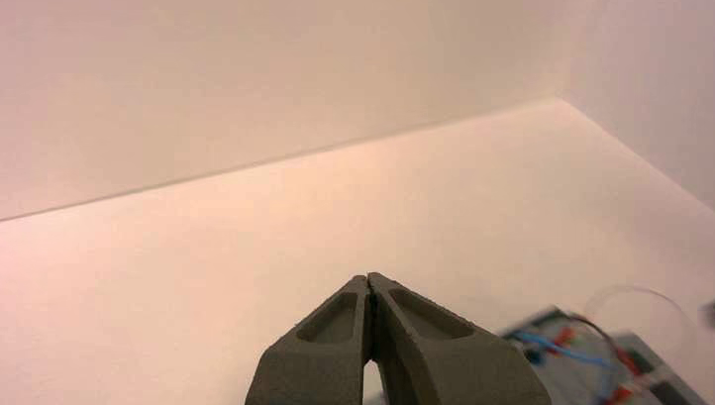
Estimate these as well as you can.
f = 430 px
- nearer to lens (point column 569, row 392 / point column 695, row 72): point column 569, row 392
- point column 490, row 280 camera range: 53.1 cm
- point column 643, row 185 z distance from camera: 69.8 cm
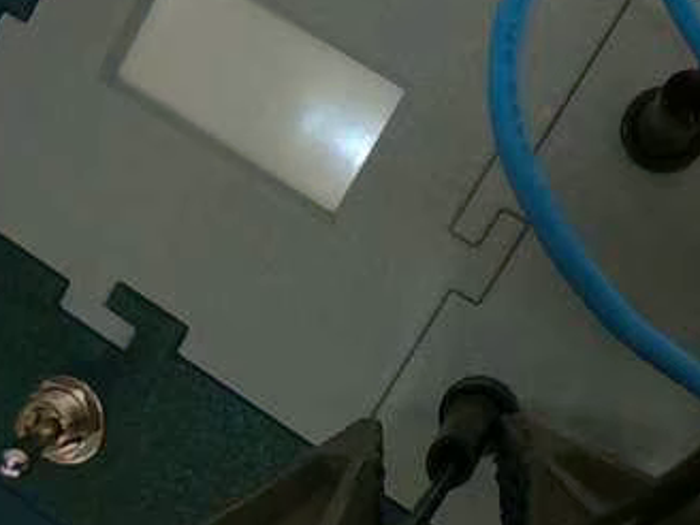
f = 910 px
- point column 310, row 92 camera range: 16.0 cm
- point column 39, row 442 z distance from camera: 16.7 cm
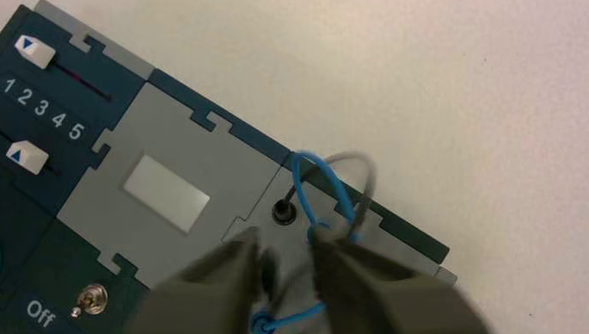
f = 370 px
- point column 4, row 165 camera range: 21.2 cm
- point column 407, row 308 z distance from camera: 7.6 cm
